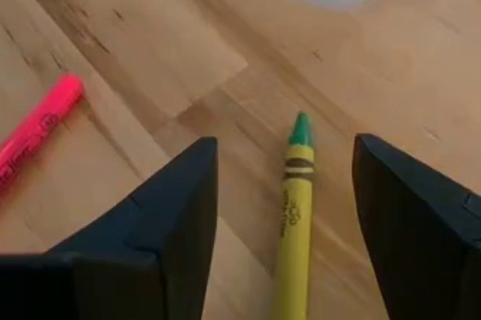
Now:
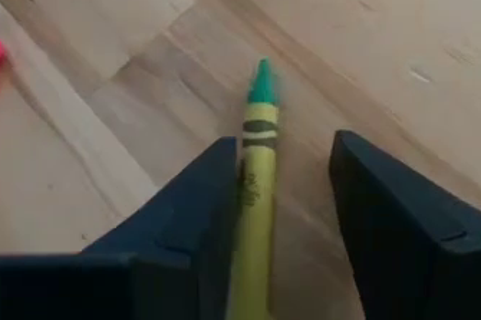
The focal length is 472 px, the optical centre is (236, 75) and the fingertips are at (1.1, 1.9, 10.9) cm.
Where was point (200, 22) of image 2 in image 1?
[251, 80]
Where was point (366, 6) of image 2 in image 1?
[388, 78]
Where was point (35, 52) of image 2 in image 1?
[108, 92]
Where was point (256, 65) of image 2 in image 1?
[296, 116]
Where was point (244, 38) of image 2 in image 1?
[288, 96]
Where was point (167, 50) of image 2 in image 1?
[223, 100]
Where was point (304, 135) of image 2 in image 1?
[338, 175]
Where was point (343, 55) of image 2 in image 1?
[369, 115]
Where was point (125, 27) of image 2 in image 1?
[187, 80]
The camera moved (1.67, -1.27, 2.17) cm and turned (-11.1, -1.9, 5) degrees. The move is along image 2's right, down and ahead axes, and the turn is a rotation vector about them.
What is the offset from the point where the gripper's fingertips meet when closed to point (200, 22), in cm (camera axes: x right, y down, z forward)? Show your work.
Same point in image 1: (251, 80)
Lens distortion: small
With the camera's turn undone = (251, 80) rotated by (11.1, 1.9, -5) degrees = (263, -14)
Parallax in x = 263 - 200 = 63 px
Pixels from centre = 263 - 236 = 27 px
Depth = (focal length * move right - pixels from centre * move ahead) / parallax = (472 * 1.67 - 27 * 2.17) / 63 = (788.24 - 58.59) / 63 = 729.65 / 63 = 11.6 cm
Right of the camera = (x - centre x) * depth / focal length = (200 - 236) * 11.6 / 472 = -0.9 cm
Down from the camera = (y - centre y) * depth / focal length = (22 - 75) * 11.6 / 472 = -1.3 cm
From the fingertips = (right, down, depth) - fingertips = (-0.9, -1.3, 11.6) - (1.1, 1.9, 10.9) = (-2.0, -3.2, 0.7) cm
Is that point where the fingertips would close? no
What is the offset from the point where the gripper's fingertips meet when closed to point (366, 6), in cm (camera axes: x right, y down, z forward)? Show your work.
Same point in image 1: (388, 78)
Lens distortion: small
With the camera's turn undone = (388, 78) rotated by (11.1, 1.9, -5) degrees = (404, -29)
Parallax in x = 404 - 366 = 38 px
Pixels from centre = 404 - 236 = 168 px
Depth = (focal length * move right - pixels from centre * move ahead) / parallax = (472 * 1.67 - 168 * 2.17) / 38 = (788.24 - 364.56) / 38 = 423.68 / 38 = 11.1 cm
Right of the camera = (x - centre x) * depth / focal length = (366 - 236) * 11.1 / 472 = 3.1 cm
Down from the camera = (y - centre y) * depth / focal length = (6 - 75) * 11.1 / 472 = -1.6 cm
From the fingertips = (right, down, depth) - fingertips = (3.1, -1.6, 11.1) - (1.1, 1.9, 10.9) = (2.0, -3.5, 0.2) cm
Is that point where the fingertips would close? no
